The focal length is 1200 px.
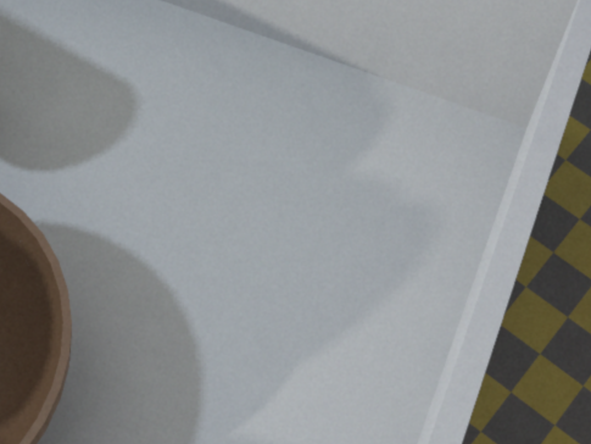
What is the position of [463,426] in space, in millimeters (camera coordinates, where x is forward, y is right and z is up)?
(351, 49, -60)

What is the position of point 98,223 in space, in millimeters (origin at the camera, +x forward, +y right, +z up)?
(507, -83, -1)

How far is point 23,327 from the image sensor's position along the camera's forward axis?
46.7 centimetres

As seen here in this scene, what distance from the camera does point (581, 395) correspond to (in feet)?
1.586

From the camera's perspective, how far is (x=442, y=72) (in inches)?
20.73

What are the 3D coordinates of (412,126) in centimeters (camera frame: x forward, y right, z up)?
(53.6, 5.3, 4.3)

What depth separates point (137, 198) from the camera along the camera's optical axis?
51.3 cm

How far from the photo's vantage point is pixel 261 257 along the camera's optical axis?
0.503m

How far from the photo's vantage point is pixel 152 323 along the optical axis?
1.598 ft

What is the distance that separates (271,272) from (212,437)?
0.073 metres

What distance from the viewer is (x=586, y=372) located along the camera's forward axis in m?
0.488

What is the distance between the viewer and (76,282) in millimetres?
494

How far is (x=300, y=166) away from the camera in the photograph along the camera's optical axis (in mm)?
524
